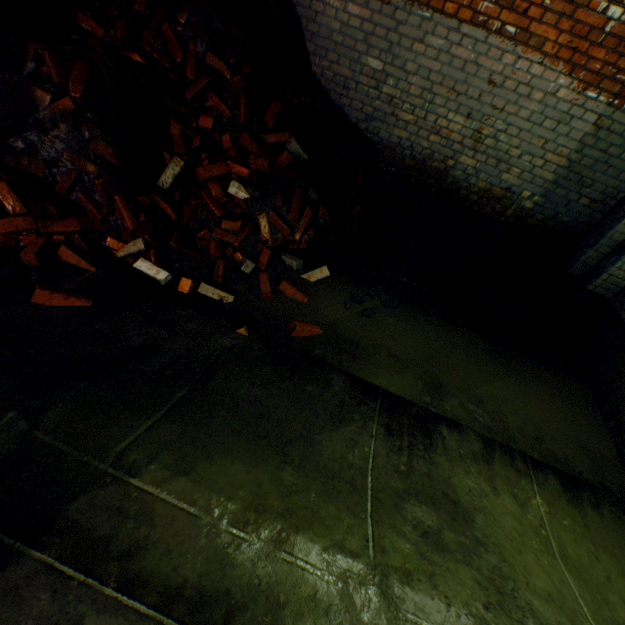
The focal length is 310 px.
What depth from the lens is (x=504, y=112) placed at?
11.9 ft

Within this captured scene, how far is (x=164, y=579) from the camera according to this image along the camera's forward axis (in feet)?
3.86

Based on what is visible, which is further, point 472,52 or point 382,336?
point 472,52

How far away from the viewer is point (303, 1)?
3588mm

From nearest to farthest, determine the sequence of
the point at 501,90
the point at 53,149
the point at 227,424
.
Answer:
1. the point at 227,424
2. the point at 53,149
3. the point at 501,90

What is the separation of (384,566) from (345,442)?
716 mm

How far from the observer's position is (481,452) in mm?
2361

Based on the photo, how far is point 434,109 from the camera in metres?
3.83

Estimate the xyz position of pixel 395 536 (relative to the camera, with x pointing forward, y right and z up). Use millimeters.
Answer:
(1604, 423, -1150)

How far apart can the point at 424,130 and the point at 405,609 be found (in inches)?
181

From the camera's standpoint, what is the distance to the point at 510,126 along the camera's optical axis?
3.70m

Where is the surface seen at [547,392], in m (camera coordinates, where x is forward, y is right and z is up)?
(3.25, 2.44, -0.83)

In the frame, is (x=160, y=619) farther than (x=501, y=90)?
No

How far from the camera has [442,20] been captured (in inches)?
131

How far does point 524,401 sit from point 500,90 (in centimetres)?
342

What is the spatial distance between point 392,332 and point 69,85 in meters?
3.40

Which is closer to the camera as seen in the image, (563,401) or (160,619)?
(160,619)

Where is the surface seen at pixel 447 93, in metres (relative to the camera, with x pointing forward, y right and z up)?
(3.69, 1.60, 2.59)

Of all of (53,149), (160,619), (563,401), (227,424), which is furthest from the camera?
(563,401)

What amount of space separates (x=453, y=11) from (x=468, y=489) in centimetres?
450

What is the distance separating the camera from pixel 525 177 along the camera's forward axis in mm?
3961

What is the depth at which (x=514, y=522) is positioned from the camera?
2004 mm

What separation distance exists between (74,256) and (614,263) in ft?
18.2
